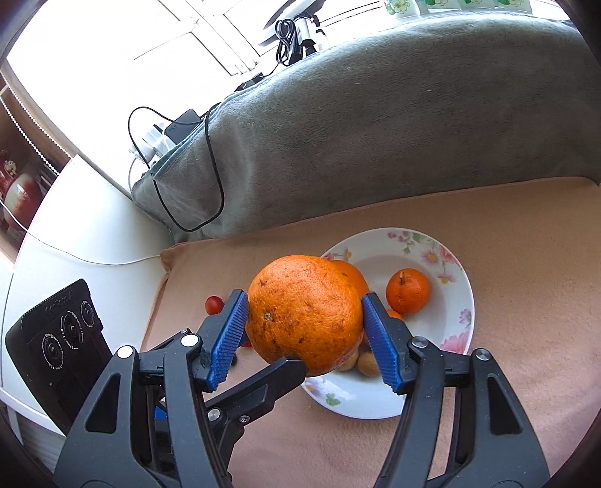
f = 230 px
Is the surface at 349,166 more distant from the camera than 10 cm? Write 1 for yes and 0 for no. 1
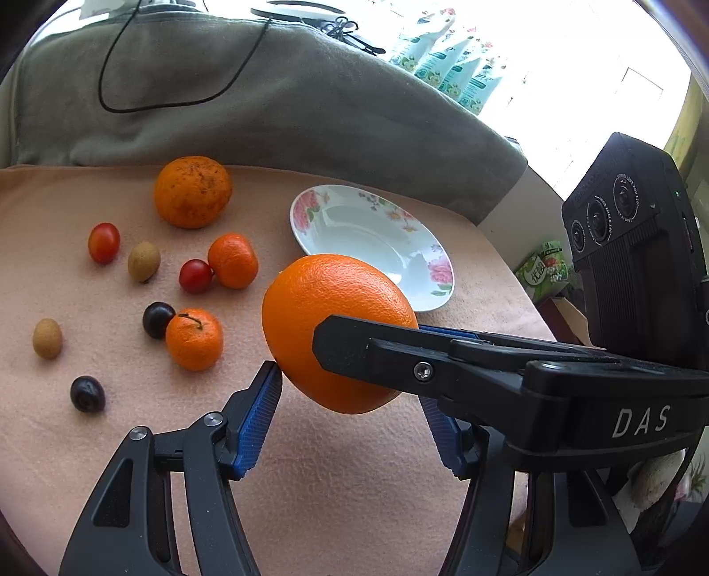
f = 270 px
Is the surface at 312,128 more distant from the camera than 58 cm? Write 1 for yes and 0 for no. 0
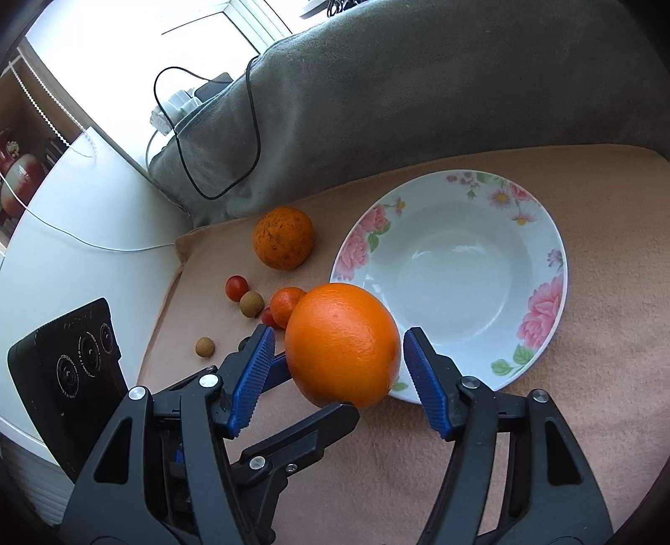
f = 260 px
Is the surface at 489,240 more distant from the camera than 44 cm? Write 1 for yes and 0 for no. 0
